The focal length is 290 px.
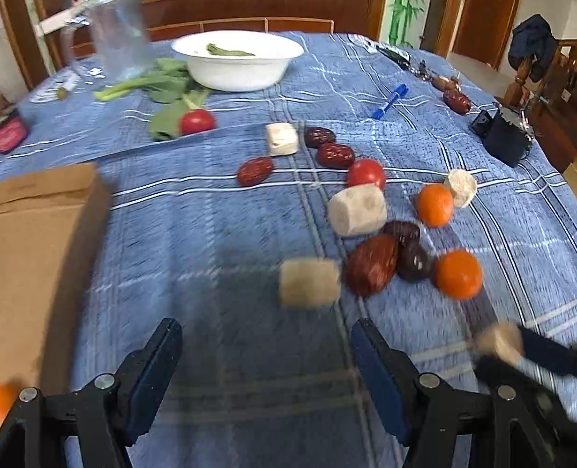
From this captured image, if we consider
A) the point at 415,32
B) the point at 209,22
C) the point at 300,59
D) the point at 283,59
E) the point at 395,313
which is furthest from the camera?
the point at 415,32

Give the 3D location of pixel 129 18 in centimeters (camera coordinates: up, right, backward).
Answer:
(28.0, -19.5, -24.8)

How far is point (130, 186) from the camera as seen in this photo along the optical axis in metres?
0.210

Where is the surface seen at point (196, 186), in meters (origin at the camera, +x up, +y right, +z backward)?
(0.037, -0.070, -0.212)

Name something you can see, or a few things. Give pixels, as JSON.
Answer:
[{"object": "cardboard tray", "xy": [16, 258]}]

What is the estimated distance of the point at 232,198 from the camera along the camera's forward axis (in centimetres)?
20.7

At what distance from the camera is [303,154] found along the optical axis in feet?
0.797

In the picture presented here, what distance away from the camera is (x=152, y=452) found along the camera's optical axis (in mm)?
104

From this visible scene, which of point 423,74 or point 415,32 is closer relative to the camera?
point 423,74

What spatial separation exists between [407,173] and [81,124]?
1.219 ft

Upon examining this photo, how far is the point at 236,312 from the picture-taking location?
0.158 meters

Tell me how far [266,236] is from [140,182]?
11.9 centimetres

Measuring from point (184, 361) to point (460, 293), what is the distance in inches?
6.75

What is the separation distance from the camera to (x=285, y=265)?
0.154 metres

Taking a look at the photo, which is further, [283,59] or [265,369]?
[283,59]

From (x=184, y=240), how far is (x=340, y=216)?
10.3 cm

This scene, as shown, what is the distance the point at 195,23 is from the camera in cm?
67.4

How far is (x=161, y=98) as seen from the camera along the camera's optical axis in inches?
11.45
